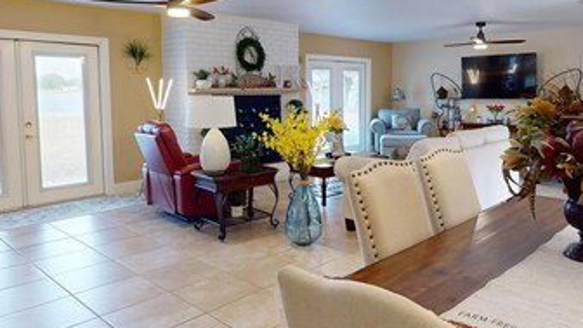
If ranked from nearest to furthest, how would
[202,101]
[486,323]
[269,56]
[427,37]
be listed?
1. [486,323]
2. [202,101]
3. [269,56]
4. [427,37]

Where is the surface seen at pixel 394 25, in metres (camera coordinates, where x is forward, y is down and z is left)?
(7.10, -2.16, -1.61)

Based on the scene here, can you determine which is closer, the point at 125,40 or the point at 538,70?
the point at 125,40

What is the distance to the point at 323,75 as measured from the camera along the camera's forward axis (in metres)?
8.83

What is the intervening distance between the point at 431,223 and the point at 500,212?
0.38 m

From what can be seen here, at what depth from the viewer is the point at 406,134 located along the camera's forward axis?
8.50 m

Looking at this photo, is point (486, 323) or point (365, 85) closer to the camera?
point (486, 323)

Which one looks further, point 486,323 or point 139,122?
point 139,122

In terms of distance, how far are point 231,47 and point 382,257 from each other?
5269 mm

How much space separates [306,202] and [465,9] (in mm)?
3385

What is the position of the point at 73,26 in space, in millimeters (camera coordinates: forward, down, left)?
(5758, -1613, 2493)

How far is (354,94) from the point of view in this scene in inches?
375

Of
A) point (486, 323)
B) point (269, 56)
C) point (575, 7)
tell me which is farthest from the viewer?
point (269, 56)

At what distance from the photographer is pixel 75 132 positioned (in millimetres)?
6032

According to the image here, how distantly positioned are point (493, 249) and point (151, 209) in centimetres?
445

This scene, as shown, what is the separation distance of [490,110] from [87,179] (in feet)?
20.8

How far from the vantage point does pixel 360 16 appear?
6.33m

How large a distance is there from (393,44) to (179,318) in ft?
27.1

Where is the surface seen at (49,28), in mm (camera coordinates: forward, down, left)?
(5601, -1541, 2681)

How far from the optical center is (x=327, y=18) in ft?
21.5

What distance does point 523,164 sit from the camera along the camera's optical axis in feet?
5.07

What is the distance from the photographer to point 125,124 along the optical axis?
6300mm

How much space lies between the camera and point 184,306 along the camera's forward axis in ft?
10.2
